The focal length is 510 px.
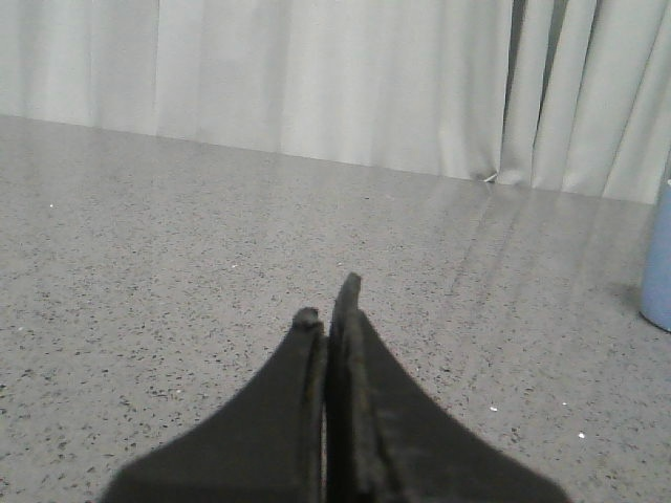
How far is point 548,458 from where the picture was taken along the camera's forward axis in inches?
9.54

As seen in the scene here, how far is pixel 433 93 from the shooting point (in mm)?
760

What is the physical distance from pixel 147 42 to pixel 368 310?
562mm

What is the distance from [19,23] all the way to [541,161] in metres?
0.78

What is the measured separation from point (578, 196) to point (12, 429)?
799mm

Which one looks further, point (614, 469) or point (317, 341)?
point (614, 469)

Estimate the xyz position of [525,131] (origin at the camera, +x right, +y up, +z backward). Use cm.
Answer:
(28.7, 14.7, -78.3)

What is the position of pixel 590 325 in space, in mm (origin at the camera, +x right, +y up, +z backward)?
(187, -72, -382)

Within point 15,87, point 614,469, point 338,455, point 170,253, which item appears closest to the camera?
point 338,455

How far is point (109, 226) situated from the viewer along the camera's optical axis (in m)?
0.43

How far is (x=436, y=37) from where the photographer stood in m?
0.73

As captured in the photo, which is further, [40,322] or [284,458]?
[40,322]

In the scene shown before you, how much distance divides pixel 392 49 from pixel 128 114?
1.297 ft

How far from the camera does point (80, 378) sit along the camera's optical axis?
0.25 metres

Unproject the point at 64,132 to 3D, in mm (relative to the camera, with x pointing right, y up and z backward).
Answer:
(-372, 131, -709)

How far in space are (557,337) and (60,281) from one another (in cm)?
33.2

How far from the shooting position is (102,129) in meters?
0.76

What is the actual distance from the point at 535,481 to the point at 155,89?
2.546ft

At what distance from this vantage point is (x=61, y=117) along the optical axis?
75.8 centimetres

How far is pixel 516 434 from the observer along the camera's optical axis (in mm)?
255

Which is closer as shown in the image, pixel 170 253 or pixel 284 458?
pixel 284 458

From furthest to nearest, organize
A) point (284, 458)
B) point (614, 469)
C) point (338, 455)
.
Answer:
1. point (614, 469)
2. point (338, 455)
3. point (284, 458)

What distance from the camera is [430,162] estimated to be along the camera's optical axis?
802 millimetres
